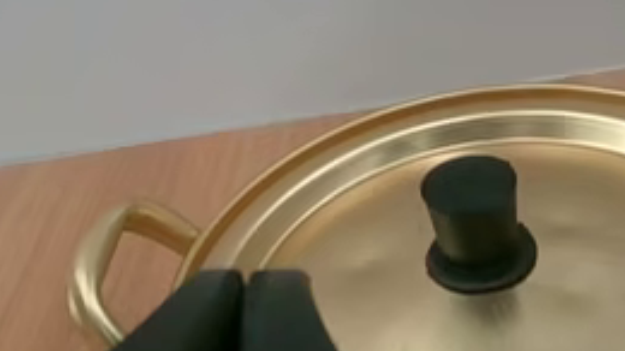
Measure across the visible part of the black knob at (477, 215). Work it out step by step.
Physical span ≈ 3.2 cm
Edges: (474, 156), (483, 293)
Span in the image = √((483 - 474)² + (293 - 156)²) = 137 px
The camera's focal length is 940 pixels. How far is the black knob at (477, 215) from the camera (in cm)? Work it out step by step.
Depth = focal length × physical span / span in the image = 940 × 3.2 / 137 = 22.0 cm
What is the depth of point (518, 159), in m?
0.272
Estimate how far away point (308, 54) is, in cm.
43.1
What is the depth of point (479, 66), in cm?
43.4
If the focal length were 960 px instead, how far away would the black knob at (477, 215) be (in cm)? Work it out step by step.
Depth = focal length × physical span / span in the image = 960 × 3.2 / 137 = 22.4 cm
